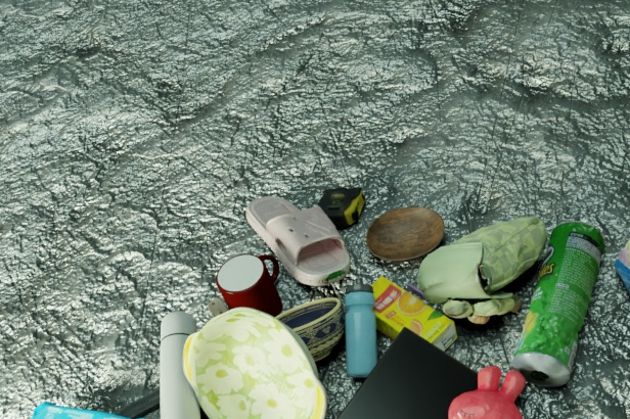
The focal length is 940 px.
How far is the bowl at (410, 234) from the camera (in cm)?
134.6
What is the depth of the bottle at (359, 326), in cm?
122.6
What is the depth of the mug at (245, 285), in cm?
133.1
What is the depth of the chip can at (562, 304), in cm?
117.8
